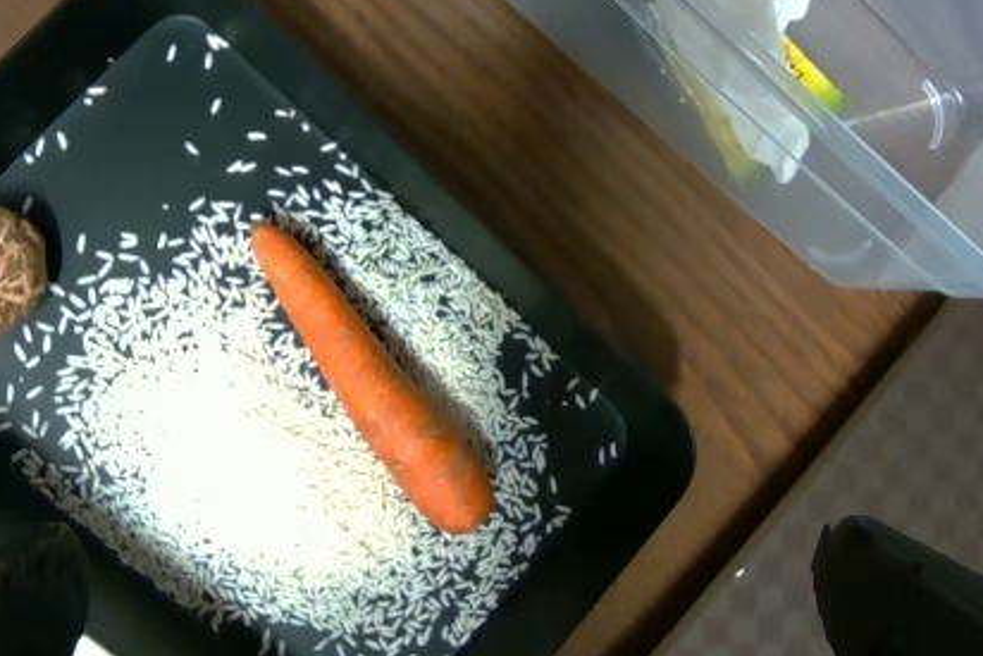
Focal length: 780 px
Q1. I'm curious how long the carrot is. Tell me briefly.
A1. Estimated 13.5 centimeters.

Q2. Camera distance of the carrot? Tell me briefly.
A2. Maybe 27.7 centimeters.

Q3. how wide would u say the carrot is
Tell me briefly.
A3. About 2.3 centimeters, judging by the image.

